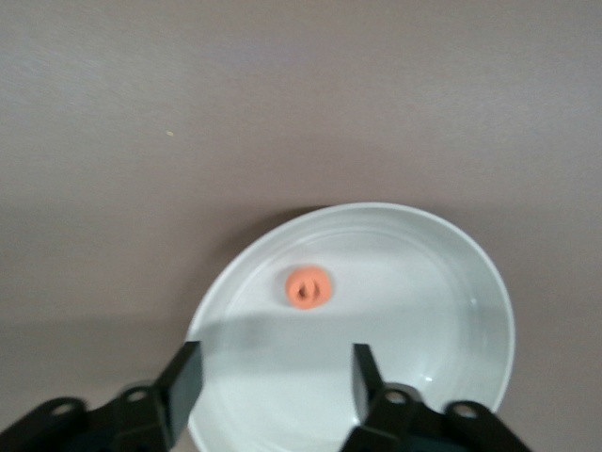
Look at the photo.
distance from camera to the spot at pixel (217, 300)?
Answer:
The depth is 0.192 meters.
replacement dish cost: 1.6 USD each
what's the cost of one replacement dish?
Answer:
1.6 USD
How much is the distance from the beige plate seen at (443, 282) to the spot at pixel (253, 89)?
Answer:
Straight line: 0.159 meters.
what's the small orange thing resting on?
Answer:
It's resting on the white plate.
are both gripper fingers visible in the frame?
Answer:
yes, both are
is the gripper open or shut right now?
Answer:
The gripper is open.
